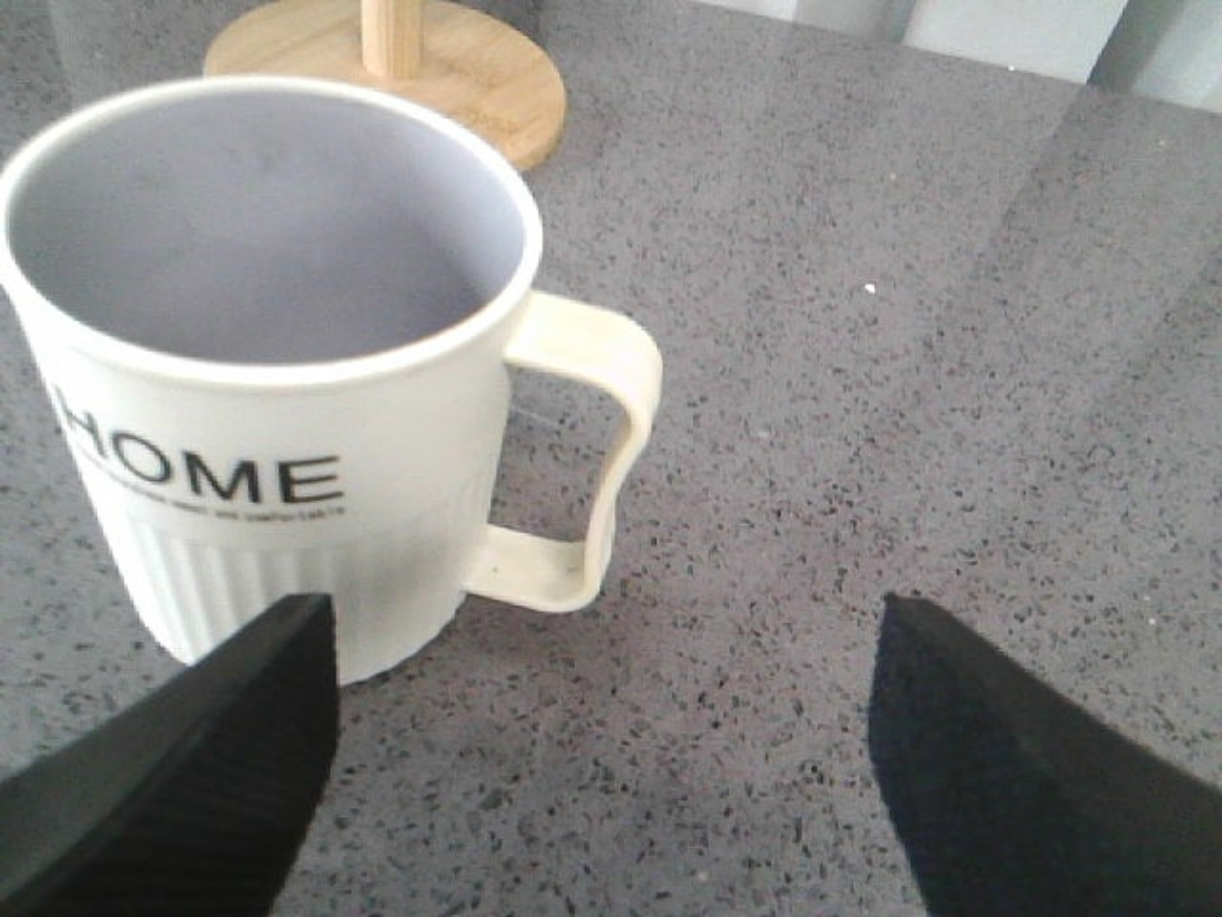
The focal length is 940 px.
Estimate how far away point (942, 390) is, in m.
0.297
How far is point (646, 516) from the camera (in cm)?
24.3
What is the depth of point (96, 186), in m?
0.164
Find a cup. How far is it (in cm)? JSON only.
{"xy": [270, 440], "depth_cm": 13.4}
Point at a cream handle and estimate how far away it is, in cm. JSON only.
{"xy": [629, 405], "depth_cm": 15.8}
